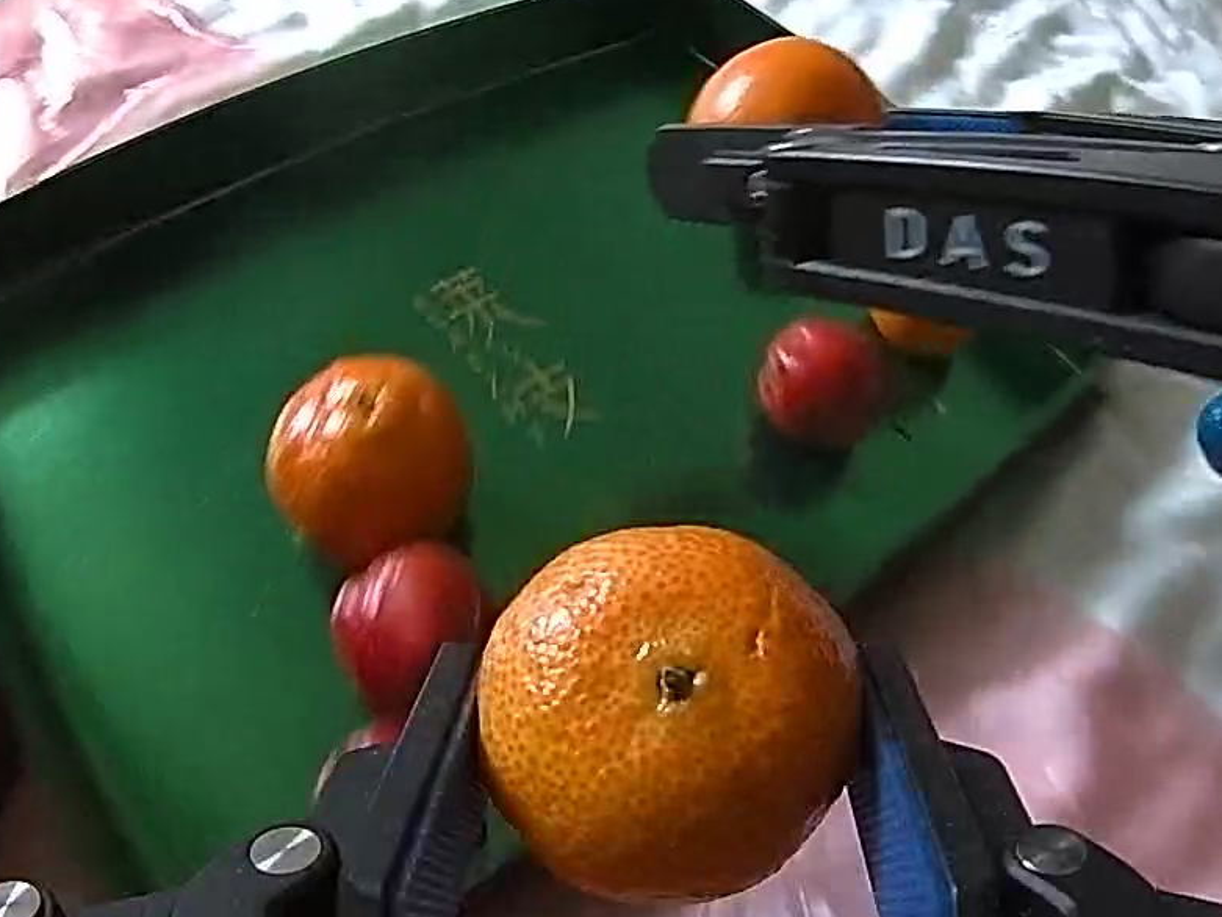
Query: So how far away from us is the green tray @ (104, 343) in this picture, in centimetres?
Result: 23.4 centimetres.
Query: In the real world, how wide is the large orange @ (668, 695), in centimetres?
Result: 4.1 centimetres.
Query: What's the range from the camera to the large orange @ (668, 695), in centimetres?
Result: 9.3 centimetres.
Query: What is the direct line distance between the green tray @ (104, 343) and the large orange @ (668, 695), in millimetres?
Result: 216 millimetres.
